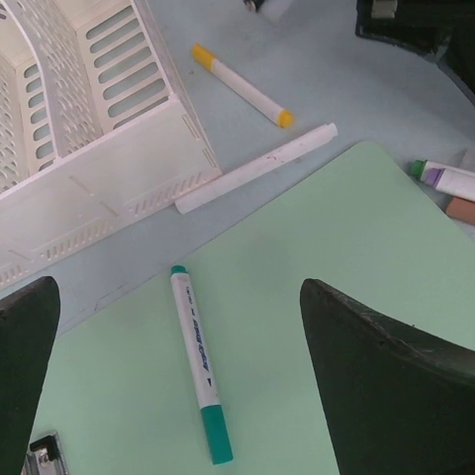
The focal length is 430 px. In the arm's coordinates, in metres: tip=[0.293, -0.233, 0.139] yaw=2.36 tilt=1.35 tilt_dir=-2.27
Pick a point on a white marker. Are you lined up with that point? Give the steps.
White marker: pixel (317, 138)
Where the gripper would land if it went straight down: (256, 354)
Gap right in the image: about 0.056 m
Gap up in the image: about 0.138 m
Image right, in the arm's axes = (cos(yaw), sin(yaw)) = (cos(2.36), sin(2.36)) = (-0.710, 0.704)
Image up, in the arm's axes = (-sin(yaw), cos(yaw)) = (-0.704, -0.710)
Move = gap right * image right + gap up * image up = 0.056 * (-0.710, 0.704) + 0.138 * (-0.704, -0.710) = (-0.137, -0.059) m
Goal = tip + move = (0.293, -0.233) + (-0.137, -0.059) = (0.156, -0.292) m
Distance to move = sqrt((-0.137)^2 + (-0.059)^2) = 0.149 m
Lined up (within 0.02 m)? 0.149 >= 0.02, so no
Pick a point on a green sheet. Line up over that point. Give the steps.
Green sheet: pixel (352, 232)
Where the gripper would land if it went straight down: (256, 354)
Gap right in the image: about 0.067 m
Gap up in the image: about 0.068 m
Image right, in the arm's axes = (cos(yaw), sin(yaw)) = (cos(2.36), sin(2.36)) = (-0.710, 0.704)
Image up, in the arm's axes = (-sin(yaw), cos(yaw)) = (-0.704, -0.710)
Move = gap right * image right + gap up * image up = 0.067 * (-0.710, 0.704) + 0.068 * (-0.704, -0.710) = (-0.095, -0.001) m
Goal = tip + move = (0.293, -0.233) + (-0.095, -0.001) = (0.198, -0.234) m
Distance to move = sqrt((-0.095)^2 + (-0.001)^2) = 0.095 m
Lined up before moving (within 0.02 m)? 0.095 >= 0.02, so no
